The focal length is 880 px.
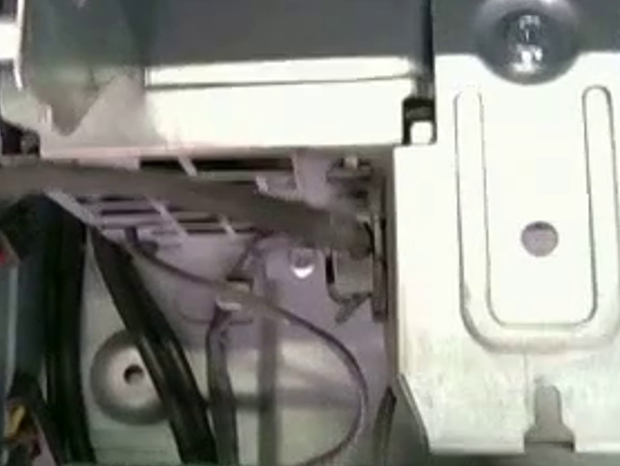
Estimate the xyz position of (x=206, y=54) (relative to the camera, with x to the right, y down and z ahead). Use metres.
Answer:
(-0.019, -0.032, 0.159)

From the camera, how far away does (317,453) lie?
0.766 feet

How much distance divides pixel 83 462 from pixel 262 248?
75 mm

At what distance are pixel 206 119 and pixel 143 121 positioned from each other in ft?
0.04

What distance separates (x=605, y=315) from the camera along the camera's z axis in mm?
147

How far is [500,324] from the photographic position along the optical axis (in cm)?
14.7

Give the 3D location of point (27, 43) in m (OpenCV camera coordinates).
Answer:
(-0.033, -0.022, 0.103)

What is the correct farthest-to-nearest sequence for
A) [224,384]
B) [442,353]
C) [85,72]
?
1. [224,384]
2. [442,353]
3. [85,72]

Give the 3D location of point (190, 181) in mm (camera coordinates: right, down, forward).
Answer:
(-20, -8, 144)

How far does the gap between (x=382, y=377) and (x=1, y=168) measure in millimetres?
132

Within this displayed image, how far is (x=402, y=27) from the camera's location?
0.16m

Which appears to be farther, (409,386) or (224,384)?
(224,384)

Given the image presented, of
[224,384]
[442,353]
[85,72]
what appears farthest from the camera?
[224,384]

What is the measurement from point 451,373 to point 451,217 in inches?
1.03

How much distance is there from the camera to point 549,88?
0.505 feet

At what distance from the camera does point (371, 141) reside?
0.513 feet

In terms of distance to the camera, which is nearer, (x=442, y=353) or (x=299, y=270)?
(x=442, y=353)

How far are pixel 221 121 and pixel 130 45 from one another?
0.068 ft

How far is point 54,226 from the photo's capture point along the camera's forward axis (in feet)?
0.79

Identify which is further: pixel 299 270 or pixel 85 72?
pixel 299 270

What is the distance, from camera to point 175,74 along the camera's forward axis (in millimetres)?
159

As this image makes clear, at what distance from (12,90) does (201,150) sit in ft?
0.12

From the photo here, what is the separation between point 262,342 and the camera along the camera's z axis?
0.794 feet
